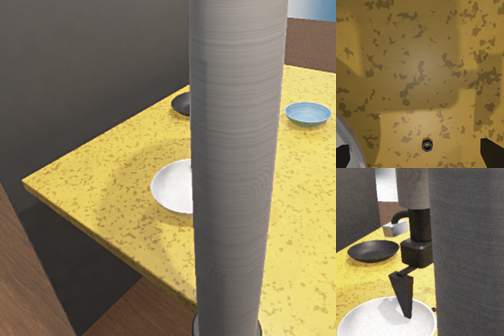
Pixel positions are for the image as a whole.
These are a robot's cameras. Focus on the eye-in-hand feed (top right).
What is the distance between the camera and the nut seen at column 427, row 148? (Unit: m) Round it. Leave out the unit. 0.16
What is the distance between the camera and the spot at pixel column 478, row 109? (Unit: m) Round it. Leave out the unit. 0.15
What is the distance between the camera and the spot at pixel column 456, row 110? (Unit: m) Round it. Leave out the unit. 0.15
